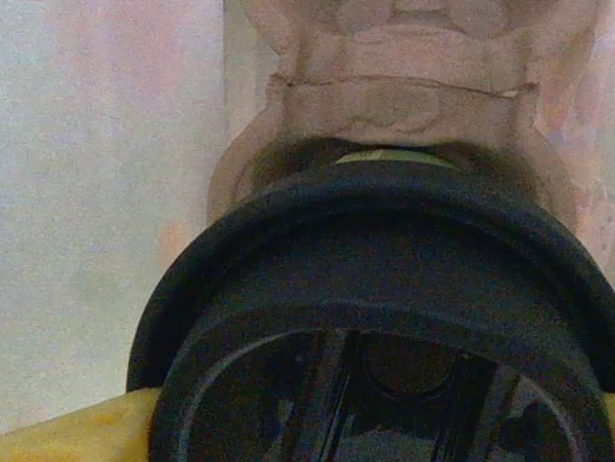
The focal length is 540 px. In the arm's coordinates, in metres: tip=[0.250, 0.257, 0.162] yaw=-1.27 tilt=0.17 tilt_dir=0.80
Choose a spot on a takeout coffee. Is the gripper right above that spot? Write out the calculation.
Takeout coffee: at (384, 374)
Going straight down, the gripper lands at: (385, 420)
Gap right in the image ≈ 0.000 m
Gap up in the image ≈ 0.011 m
Image right, in the arm's axes = (cos(yaw), sin(yaw)) = (cos(-1.27), sin(-1.27)) = (0.296, -0.955)
Image up, in the arm's axes = (-sin(yaw), cos(yaw)) = (0.955, 0.296)
Move = gap right * image right + gap up * image up = 0.000 * (0.296, -0.955) + 0.011 * (0.955, 0.296) = (0.011, 0.003) m
New position = tip + move = (0.250, 0.257) + (0.011, 0.003) = (0.261, 0.260) m
Length of the move = sqrt(0.011^2 + 0.003^2) = 0.011 m
Lined up (within 0.02 m)? 0.011 < 0.02, so yes
